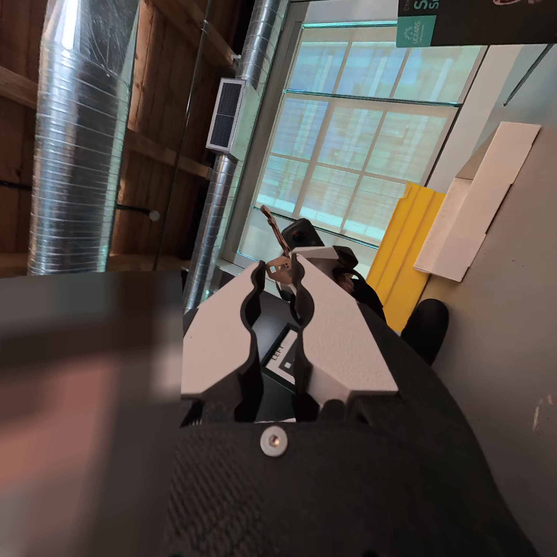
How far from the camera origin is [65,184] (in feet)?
4.968

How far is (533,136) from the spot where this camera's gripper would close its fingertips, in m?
0.294

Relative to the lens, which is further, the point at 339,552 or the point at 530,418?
the point at 530,418

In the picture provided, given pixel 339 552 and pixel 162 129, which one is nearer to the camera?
pixel 339 552

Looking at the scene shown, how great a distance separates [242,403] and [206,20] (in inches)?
123.12

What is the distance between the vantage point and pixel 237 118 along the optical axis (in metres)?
2.381

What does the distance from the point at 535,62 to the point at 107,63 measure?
206.6cm

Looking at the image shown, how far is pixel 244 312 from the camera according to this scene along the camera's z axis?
94 millimetres

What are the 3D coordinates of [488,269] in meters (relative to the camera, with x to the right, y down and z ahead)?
(0.190, -0.008, 0.212)

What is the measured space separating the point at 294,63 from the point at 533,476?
4098mm

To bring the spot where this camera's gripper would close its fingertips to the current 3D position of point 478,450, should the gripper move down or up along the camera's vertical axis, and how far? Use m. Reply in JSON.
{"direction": "down", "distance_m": 0.052}

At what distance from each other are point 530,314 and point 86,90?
7.090 feet

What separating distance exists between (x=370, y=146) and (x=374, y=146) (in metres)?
0.041

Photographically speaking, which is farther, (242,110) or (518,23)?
(242,110)

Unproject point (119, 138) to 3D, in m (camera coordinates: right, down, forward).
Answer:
(-1.123, -0.989, 1.647)

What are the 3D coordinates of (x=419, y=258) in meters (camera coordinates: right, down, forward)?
(0.262, -0.037, 0.434)

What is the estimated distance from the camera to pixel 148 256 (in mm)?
2965

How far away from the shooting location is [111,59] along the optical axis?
1.445 m

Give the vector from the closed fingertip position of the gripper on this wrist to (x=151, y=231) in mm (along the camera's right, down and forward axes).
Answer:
(-1601, -587, 2805)

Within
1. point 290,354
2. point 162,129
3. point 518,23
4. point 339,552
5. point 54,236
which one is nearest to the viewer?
point 339,552

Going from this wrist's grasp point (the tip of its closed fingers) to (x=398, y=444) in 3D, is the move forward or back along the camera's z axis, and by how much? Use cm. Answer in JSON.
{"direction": "back", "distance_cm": 10.4}

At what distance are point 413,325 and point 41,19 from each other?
290.9 cm

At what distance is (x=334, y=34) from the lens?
2793 mm

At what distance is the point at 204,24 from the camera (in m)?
2.111

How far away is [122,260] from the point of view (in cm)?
253.7

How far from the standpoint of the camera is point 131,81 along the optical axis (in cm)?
162.1

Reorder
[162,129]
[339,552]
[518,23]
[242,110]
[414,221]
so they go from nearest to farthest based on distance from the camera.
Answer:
[339,552] → [518,23] → [414,221] → [242,110] → [162,129]
